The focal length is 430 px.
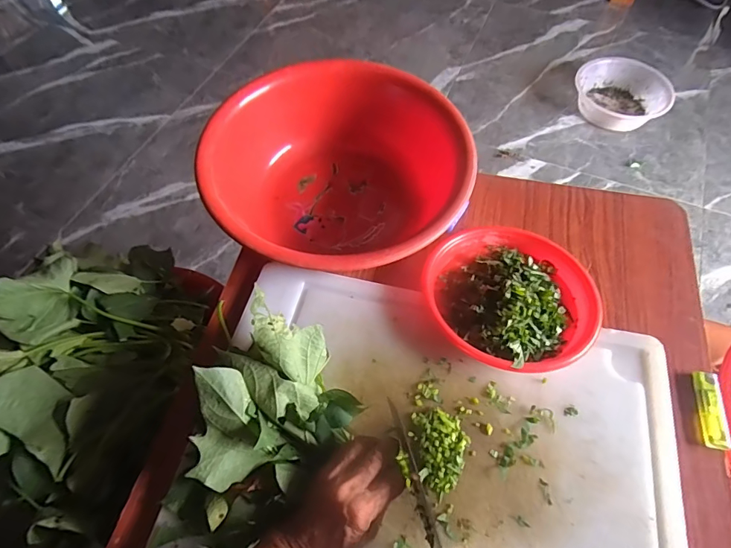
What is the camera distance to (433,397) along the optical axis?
451mm

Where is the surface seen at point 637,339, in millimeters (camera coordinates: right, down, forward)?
(309, 75, 484)

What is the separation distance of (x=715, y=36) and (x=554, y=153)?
920 millimetres

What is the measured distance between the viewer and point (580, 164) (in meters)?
1.237

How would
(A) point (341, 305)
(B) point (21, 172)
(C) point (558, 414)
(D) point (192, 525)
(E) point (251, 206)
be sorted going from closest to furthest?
(D) point (192, 525), (C) point (558, 414), (A) point (341, 305), (E) point (251, 206), (B) point (21, 172)

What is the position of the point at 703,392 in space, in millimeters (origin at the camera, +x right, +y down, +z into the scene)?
(364, 128, 460)

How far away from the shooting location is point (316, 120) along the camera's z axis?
0.603m

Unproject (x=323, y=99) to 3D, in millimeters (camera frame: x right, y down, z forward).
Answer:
(-58, -243, 593)

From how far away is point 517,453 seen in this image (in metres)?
0.427

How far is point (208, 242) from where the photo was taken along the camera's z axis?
105.4cm

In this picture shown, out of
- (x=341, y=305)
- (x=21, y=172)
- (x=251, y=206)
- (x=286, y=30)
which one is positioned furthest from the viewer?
(x=286, y=30)

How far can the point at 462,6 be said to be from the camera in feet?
5.248

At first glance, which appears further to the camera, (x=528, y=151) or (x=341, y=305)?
(x=528, y=151)

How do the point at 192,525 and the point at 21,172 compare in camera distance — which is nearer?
the point at 192,525

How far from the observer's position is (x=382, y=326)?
19.58 inches

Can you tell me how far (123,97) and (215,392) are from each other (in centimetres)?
120.8

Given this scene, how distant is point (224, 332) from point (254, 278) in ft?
0.260

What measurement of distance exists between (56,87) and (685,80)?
6.390 feet

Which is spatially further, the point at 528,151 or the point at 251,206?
the point at 528,151

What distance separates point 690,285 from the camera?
526 millimetres

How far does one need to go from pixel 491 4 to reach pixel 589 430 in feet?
5.536

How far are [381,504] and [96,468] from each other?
0.330 meters

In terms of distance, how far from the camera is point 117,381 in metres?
0.494
